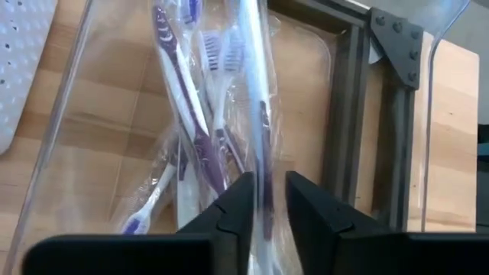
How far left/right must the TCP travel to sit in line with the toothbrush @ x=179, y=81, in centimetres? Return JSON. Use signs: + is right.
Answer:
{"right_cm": -5.0}
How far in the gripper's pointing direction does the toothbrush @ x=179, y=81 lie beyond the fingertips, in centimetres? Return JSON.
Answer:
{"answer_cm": 4.6}
